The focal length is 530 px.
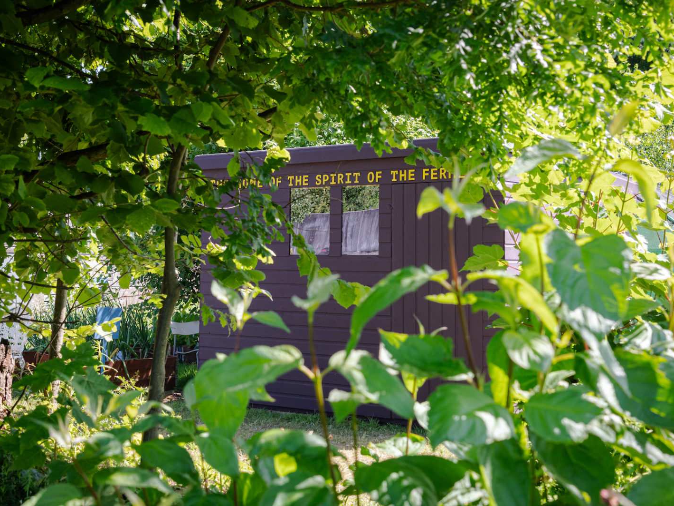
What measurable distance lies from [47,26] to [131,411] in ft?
6.93

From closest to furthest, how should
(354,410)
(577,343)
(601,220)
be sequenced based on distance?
(354,410) < (577,343) < (601,220)

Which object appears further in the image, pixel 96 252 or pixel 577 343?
pixel 96 252

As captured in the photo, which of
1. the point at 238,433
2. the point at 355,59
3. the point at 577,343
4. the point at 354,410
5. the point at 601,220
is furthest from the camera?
the point at 238,433

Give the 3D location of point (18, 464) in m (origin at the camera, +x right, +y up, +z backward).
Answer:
(-0.64, -0.43, -1.08)

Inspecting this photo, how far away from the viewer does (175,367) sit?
7.47 metres

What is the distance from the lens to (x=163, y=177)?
2276 millimetres

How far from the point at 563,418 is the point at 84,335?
3000 millimetres

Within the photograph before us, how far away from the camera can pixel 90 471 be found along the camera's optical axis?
2.83 ft

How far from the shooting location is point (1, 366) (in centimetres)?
292

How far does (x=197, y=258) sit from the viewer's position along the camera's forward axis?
7.99 ft

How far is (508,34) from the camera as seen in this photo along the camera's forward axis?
101cm

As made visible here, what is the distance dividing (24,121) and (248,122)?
0.69m

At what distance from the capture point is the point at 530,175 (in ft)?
5.64

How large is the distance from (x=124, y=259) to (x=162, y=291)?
0.80 metres

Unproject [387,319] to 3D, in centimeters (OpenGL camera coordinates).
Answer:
(56, -74, -593)

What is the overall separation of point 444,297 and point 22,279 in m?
2.29

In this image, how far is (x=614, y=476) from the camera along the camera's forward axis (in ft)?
1.76

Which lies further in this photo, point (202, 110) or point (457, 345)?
point (457, 345)

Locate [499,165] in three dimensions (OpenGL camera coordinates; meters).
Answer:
(0.45, 0.24, -1.49)

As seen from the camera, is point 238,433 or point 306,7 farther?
point 238,433

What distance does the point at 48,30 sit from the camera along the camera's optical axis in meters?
2.21

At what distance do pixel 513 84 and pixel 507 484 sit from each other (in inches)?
33.5
